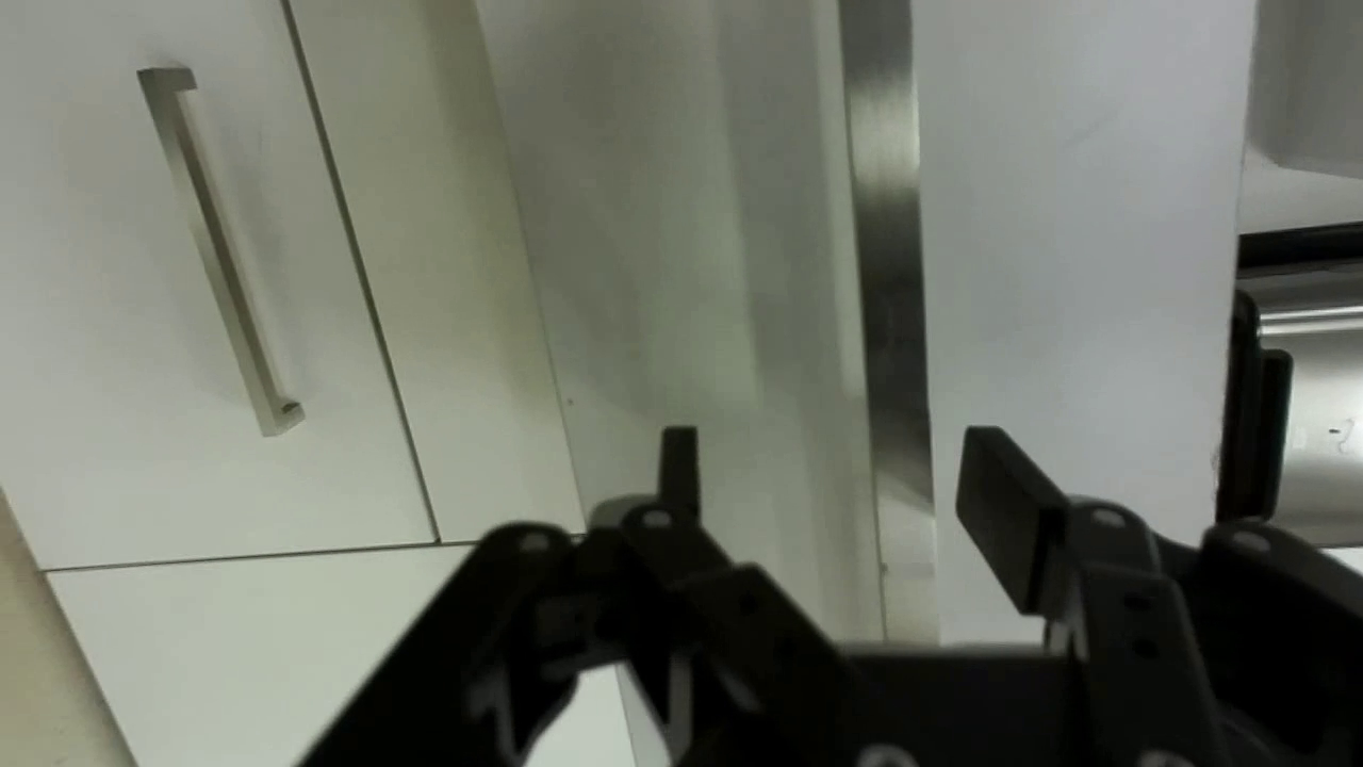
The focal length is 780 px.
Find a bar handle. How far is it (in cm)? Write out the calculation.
Pixel: (167, 83)
Opposite edges: (162, 68), (285, 431)
Apparent size = √((285 − 162)² + (431 − 68)²) = 383 px
True size ≈ 23.9 cm
Distance from the camera = focal length × true size / apparent size = 780 × 23.9 / 383 = 48.7 cm
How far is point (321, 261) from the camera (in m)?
0.52
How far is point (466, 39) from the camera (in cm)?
45.9
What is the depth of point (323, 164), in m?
0.49
